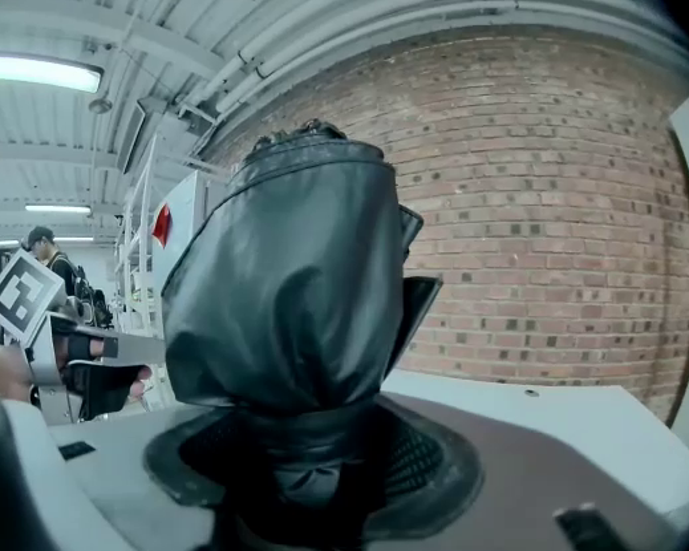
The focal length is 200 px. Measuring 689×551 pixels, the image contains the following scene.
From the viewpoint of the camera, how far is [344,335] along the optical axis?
2.98 inches

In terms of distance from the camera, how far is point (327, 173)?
0.07 metres

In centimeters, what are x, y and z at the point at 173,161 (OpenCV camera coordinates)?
(-95.4, -69.2, 82.8)

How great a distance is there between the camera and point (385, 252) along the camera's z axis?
0.280 feet

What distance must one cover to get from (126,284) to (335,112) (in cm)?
202.7

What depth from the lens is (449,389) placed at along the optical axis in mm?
643

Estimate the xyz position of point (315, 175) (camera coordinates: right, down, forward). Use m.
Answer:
(-0.010, -0.039, 0.073)

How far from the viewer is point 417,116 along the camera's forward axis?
79.3cm

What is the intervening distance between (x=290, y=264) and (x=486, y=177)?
36.58 inches

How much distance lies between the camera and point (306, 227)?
0.07m

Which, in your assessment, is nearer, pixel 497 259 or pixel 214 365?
pixel 214 365

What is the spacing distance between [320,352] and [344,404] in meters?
0.03

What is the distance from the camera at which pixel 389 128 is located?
85.1cm

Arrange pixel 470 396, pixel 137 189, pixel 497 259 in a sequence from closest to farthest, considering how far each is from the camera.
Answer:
1. pixel 470 396
2. pixel 497 259
3. pixel 137 189

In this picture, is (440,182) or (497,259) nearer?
(497,259)

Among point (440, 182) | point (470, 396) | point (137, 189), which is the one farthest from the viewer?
point (137, 189)

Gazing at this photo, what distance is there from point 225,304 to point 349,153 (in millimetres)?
80

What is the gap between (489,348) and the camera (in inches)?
26.68

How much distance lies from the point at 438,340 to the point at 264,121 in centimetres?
175.8

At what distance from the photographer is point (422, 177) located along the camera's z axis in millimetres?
798

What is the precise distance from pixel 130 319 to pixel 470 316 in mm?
2298

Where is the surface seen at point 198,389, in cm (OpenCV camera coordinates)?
(-6.5, 5.2, 6.8)
